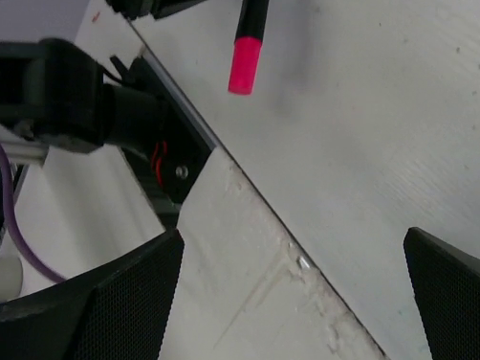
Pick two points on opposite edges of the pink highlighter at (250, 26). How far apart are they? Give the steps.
Actual size ≈ 1.7 cm
Endpoints: (238, 25), (264, 29)
Size in the image = √((264 − 238)² + (29 − 25)²) = 26 px
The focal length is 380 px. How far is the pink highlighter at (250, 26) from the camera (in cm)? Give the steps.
Depth = focal length × actual size ÷ size in the image = 380 × 1.7 ÷ 26 = 24.8 cm
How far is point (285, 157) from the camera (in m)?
0.310
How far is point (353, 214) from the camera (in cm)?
26.7
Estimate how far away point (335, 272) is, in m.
0.273
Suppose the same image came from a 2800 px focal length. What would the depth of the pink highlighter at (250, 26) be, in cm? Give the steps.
Depth = focal length × actual size ÷ size in the image = 2800 × 1.7 ÷ 26 = 183.1 cm
